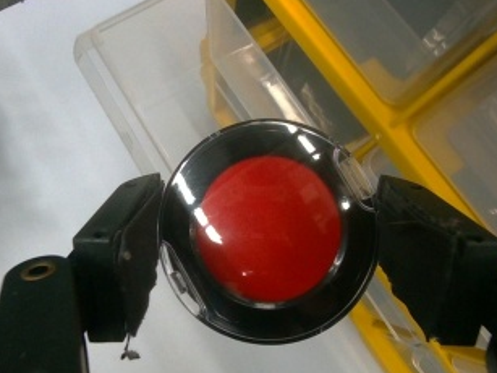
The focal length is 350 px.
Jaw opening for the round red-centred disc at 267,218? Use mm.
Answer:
34 mm
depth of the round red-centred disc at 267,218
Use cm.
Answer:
8.2 cm
